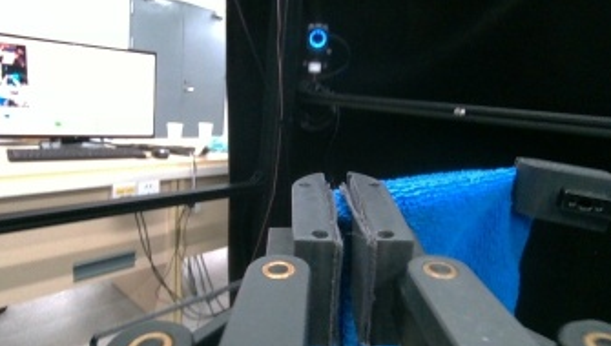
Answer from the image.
Of the two, the cloth located at (x=456, y=232) and the surface at (x=562, y=26), the one nearest the camera is the cloth located at (x=456, y=232).
The estimated depth of the surface at (x=389, y=31) from the camera is four feet.
In camera coordinates, the surface at (x=571, y=104) has a depth of three feet.
Comparing the surface at (x=354, y=30) and the surface at (x=190, y=137), the more distant object is the surface at (x=190, y=137).
From where the picture was taken, the surface at (x=13, y=40) is about four feet away.
From the lens, the surface at (x=185, y=146) is about six feet away.
The real-world distance between the cloth located at (x=456, y=232) and the surface at (x=190, y=137) is approximately seven feet.
The distance separating the surface at (x=562, y=26) and the surface at (x=13, y=40) is roughly five feet.
